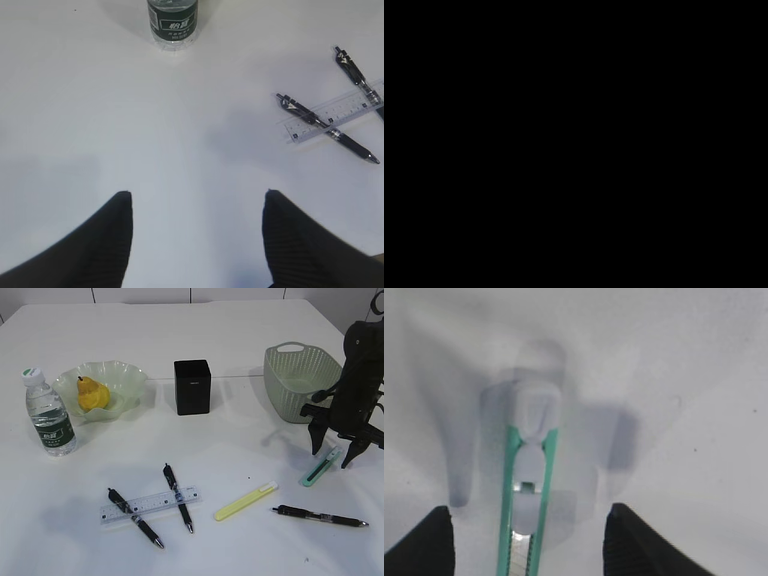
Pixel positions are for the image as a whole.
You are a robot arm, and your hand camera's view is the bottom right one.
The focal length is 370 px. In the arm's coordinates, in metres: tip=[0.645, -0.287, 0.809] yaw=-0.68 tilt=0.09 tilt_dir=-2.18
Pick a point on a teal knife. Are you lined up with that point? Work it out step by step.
Teal knife: at (528, 497)
Spot straight below the gripper: (526, 515)
Error right in the image ≈ 0.001 m
Error up in the image ≈ 0.008 m
Image right, in the arm's axes = (cos(yaw), sin(yaw)) = (cos(-0.68), sin(-0.68)) = (0.778, -0.629)
Image up, in the arm's axes = (-sin(yaw), cos(yaw)) = (0.629, 0.778)
Move = error right * image right + error up * image up = 0.001 * (0.778, -0.629) + 0.008 * (0.629, 0.778) = (0.006, 0.006) m
New position = tip + move = (0.645, -0.287) + (0.006, 0.006) = (0.651, -0.281) m
Distance to move = sqrt(0.006^2 + 0.006^2) = 0.008 m
Lined up (within 0.02 m)? 0.008 < 0.02, so yes
